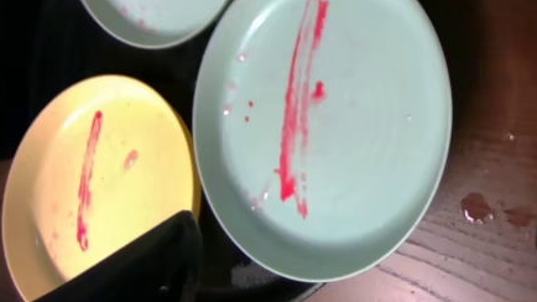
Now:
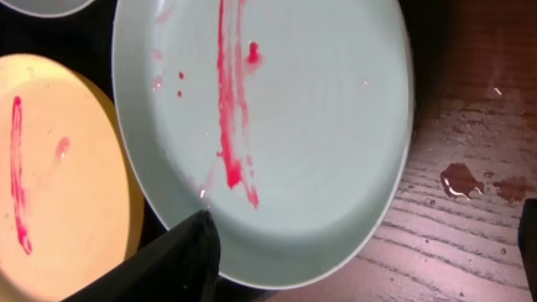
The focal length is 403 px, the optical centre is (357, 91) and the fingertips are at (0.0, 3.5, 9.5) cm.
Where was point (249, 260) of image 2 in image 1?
[294, 260]
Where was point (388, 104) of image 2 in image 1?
[427, 137]
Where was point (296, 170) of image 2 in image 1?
[343, 186]
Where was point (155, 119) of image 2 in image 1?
[221, 139]
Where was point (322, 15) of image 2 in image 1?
[379, 65]
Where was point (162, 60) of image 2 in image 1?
[235, 90]
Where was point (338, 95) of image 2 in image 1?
[386, 128]
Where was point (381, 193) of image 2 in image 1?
[414, 209]
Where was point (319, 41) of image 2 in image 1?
[375, 84]
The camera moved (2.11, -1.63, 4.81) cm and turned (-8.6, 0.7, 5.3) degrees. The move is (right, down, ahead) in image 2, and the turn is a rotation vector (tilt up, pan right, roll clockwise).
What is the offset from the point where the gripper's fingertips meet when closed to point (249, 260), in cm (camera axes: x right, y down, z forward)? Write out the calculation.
Match in image 1: (294, 260)
Lens distortion: small
Without the rotation = (294, 260) rotated by (8.6, -0.7, -5.3) degrees = (305, 198)
Shift in y = 198 - 260 = -62 px
Pixels from centre = 198 - 91 = 107 px
Depth = (focal length * move down - pixels from centre * move ahead) / shift = (403 * (-1.63) - 107 * 4.81) / (-62) = (-656.89 - 514.67) / (-62) = -1171.56 / (-62) = 18.9 cm
Right of the camera = (x - centre x) * depth / focal length = (249 - 357) * 18.9 / 403 = -5.1 cm
Down from the camera = (y - centre y) * depth / focal length = (260 - 91) * 18.9 / 403 = 7.9 cm
From the fingertips = (right, down, depth) - fingertips = (-5.1, 7.9, 18.9) - (0.0, 3.5, 9.5) = (-5.1, 4.4, 9.4) cm
If I closed now, would that point be between the fingertips? no
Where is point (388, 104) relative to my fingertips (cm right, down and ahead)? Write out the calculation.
Match in image 1: (427, 137)
Lens distortion: small
Without the rotation = (427, 137) rotated by (8.6, -0.7, -5.3) degrees = (423, 70)
Shift in x = 423 - 388 = 35 px
Pixels from centre = 423 - 357 = 66 px
Depth = (focal length * move right - pixels from centre * move ahead) / shift = (403 * 2.11 - 66 * 4.81) / 35 = (850.33 - 317.46) / 35 = 532.87 / 35 = 15.2 cm
Right of the camera = (x - centre x) * depth / focal length = (388 - 357) * 15.2 / 403 = 1.2 cm
Down from the camera = (y - centre y) * depth / focal length = (104 - 91) * 15.2 / 403 = 0.5 cm
From the fingertips = (right, down, depth) - fingertips = (1.2, 0.5, 15.2) - (0.0, 3.5, 9.5) = (1.2, -3.0, 5.7) cm
If I closed now, would that point be between the fingertips? no
